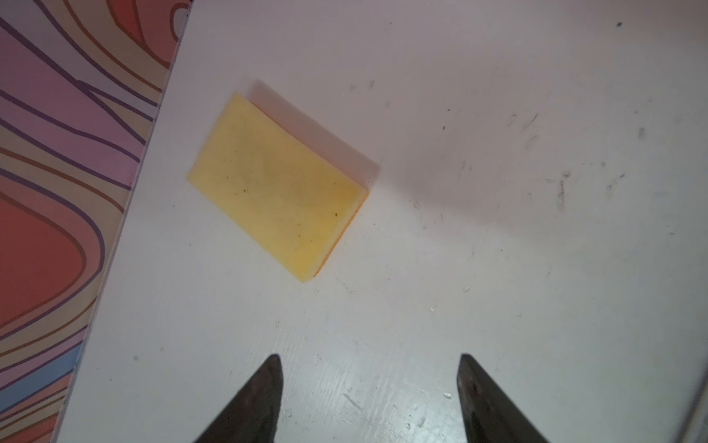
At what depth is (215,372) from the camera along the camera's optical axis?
22.0 centimetres

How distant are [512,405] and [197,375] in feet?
0.78

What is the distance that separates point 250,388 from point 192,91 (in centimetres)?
23.3

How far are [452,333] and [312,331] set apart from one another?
97 millimetres

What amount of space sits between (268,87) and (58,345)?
13.05 inches

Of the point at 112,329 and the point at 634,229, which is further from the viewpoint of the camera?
the point at 112,329

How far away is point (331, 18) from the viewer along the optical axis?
0.656ft

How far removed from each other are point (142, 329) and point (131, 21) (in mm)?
254

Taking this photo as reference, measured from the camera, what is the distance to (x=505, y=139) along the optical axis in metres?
0.17

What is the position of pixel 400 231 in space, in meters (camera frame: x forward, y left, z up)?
(0.183, -0.032, -0.006)

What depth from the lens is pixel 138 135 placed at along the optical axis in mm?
294

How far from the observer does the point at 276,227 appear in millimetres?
187

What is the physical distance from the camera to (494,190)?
167 millimetres

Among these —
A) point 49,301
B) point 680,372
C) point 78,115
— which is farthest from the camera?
point 49,301

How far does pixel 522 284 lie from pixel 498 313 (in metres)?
0.02

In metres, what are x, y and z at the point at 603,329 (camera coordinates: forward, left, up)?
(0.149, -0.144, -0.058)

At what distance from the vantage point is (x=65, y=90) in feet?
0.77

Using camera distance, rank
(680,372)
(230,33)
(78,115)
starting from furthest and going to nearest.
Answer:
(78,115) → (230,33) → (680,372)

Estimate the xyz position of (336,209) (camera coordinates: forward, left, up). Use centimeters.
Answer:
(17.7, 1.1, 0.7)

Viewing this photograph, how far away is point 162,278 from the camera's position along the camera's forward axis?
0.773 ft

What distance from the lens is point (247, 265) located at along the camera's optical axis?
0.704ft

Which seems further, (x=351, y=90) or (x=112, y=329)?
(x=112, y=329)

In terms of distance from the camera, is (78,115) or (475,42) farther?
(78,115)
